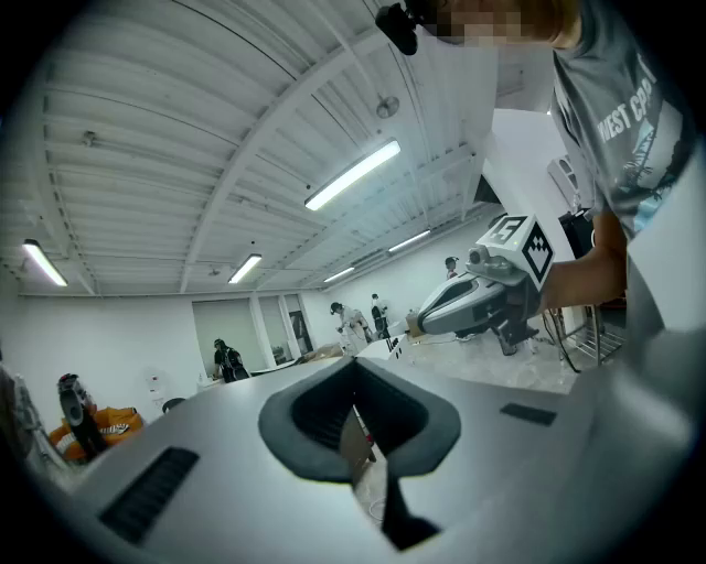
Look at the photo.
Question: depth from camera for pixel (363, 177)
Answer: 79.0in.

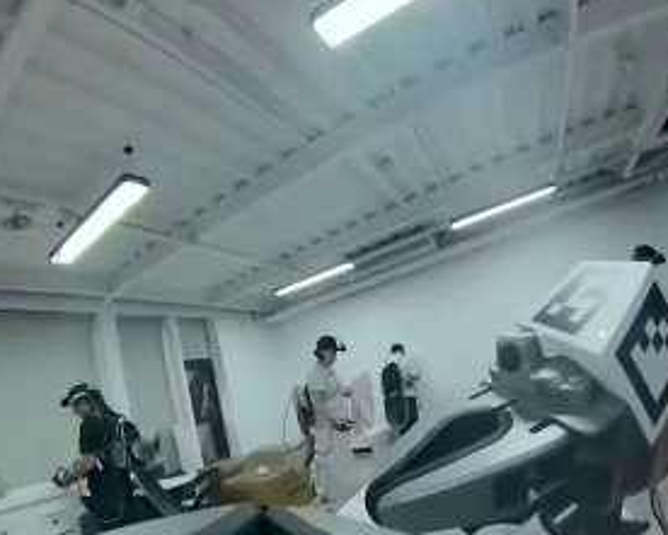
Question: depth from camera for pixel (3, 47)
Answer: 40.1in.

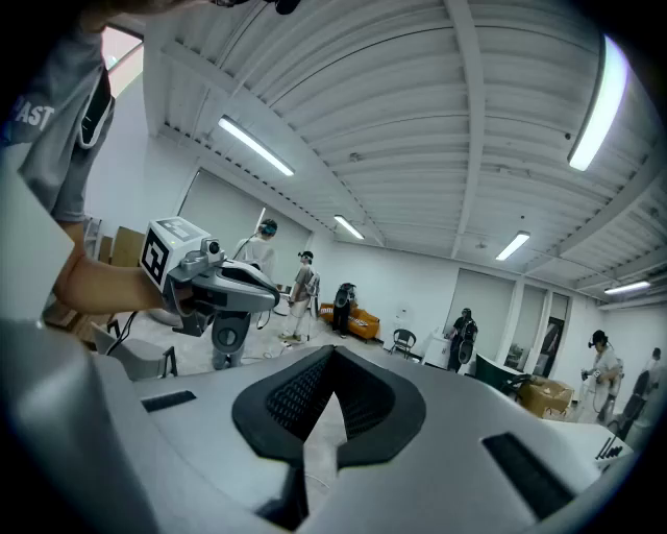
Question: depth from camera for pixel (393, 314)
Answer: 157.8in.

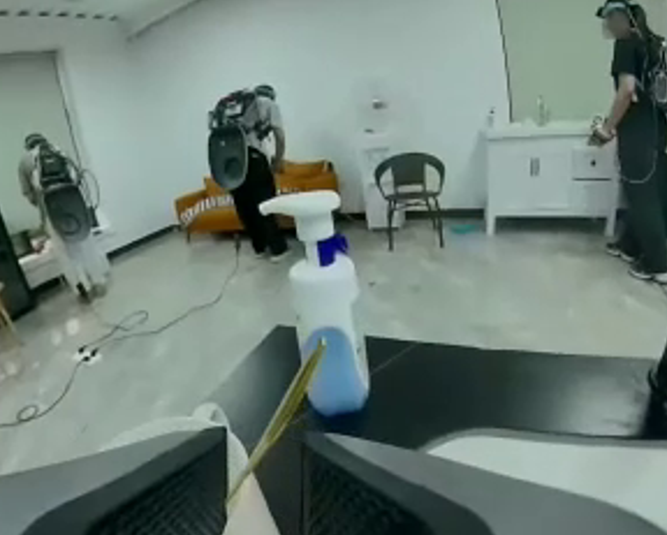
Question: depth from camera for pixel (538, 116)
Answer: 106.1in.

